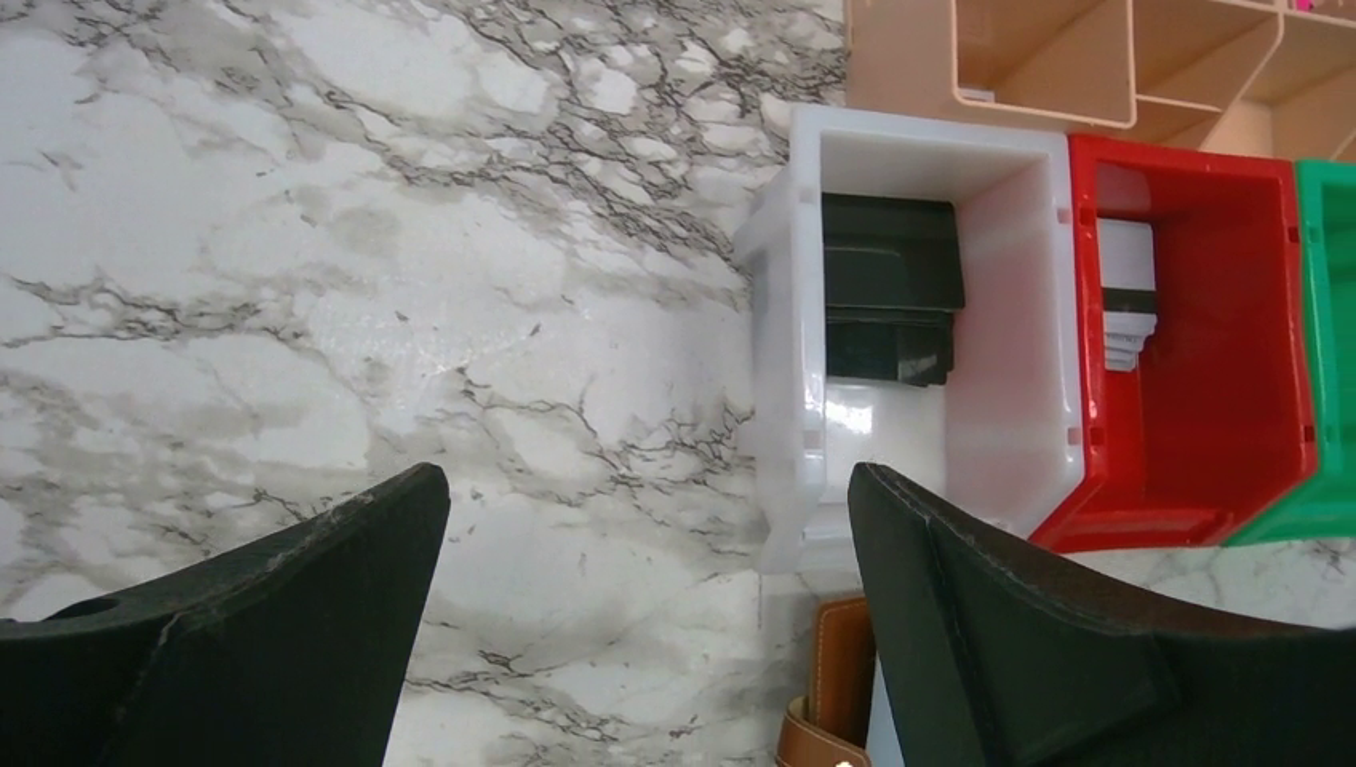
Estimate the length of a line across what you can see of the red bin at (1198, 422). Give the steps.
True span: about 18.1 cm
Edge pixels: (1169, 545), (1207, 154)
Span in pixels = sqrt((1207 - 1169)^2 + (545 - 154)^2) = 393 px
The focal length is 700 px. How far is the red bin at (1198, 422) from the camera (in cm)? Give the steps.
Depth = focal length * true span / span in pixels = 700 * 18.1 / 393 = 32.2 cm
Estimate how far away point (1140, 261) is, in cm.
35.5
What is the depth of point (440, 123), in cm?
30.0
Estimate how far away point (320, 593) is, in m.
0.094
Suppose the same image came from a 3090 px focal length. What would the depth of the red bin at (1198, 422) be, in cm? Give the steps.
Depth = focal length * true span / span in pixels = 3090 * 18.1 / 393 = 142.3 cm
